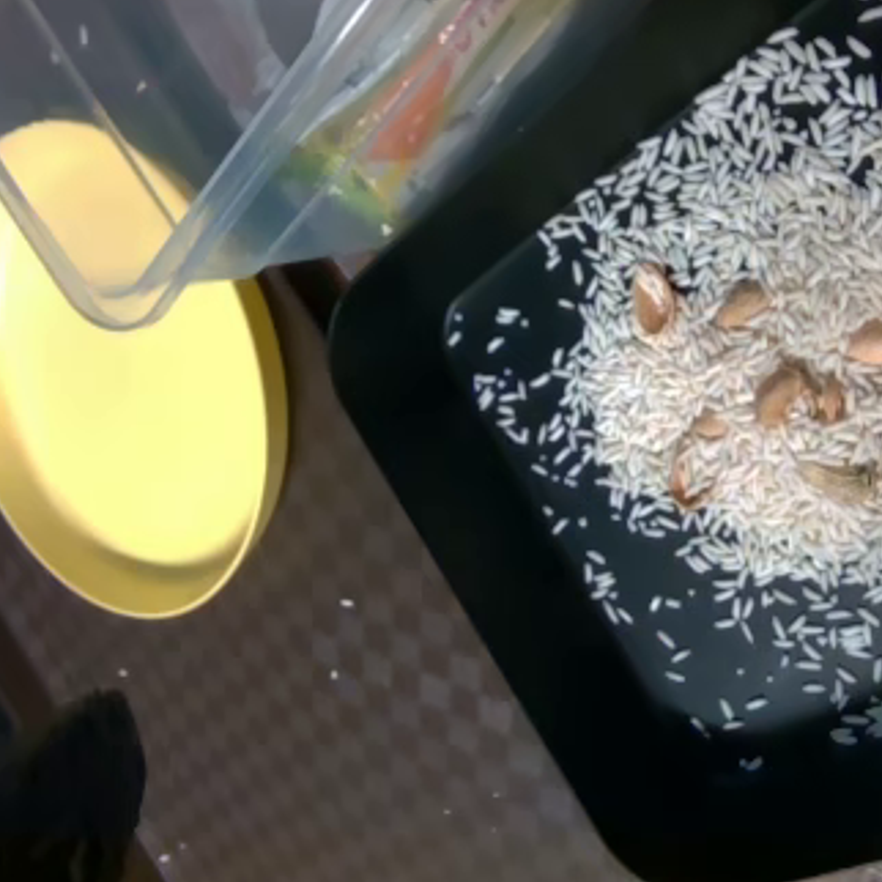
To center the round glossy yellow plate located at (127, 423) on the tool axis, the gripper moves 18 cm to the left and 7 cm down.
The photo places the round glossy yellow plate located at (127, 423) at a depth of 35 cm.
